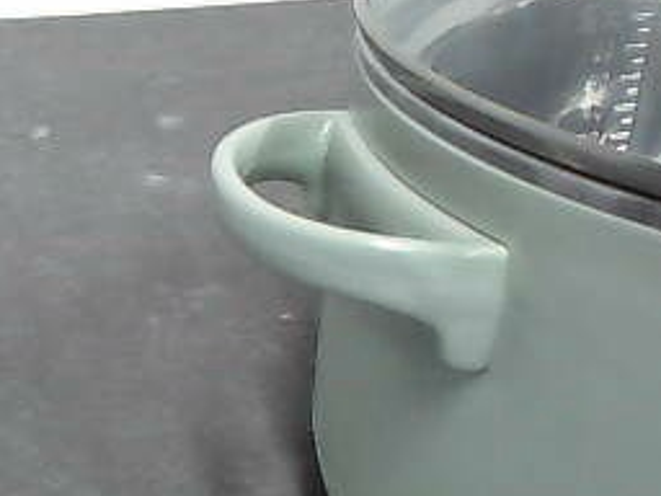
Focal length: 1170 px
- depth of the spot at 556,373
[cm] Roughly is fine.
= 21
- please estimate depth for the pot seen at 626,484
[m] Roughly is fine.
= 0.20
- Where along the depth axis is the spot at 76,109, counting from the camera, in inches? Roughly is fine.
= 24
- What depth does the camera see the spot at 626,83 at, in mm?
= 350
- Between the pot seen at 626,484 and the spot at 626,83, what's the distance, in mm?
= 173
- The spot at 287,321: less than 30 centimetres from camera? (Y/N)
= N
